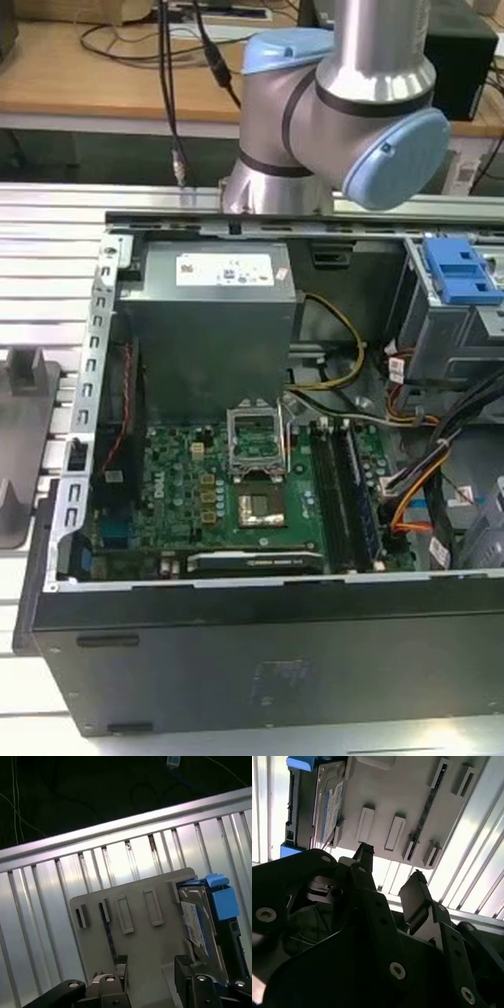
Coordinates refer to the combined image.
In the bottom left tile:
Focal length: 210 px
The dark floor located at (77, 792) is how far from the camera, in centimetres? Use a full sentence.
The dark floor located at (77, 792) is at a depth of 120.2 centimetres.
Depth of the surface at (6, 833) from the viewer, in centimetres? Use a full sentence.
The estimated depth of the surface at (6, 833) from the camera is 122.3 centimetres.
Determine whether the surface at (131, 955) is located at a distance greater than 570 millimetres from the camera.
no
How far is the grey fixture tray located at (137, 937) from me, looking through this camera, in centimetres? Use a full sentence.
The camera sees the grey fixture tray located at (137, 937) at a depth of 33.2 centimetres.
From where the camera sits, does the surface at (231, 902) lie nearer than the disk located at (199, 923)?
yes
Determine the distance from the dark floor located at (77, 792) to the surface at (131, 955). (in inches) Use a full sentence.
The distance from the dark floor located at (77, 792) to the surface at (131, 955) is 43.6 inches.
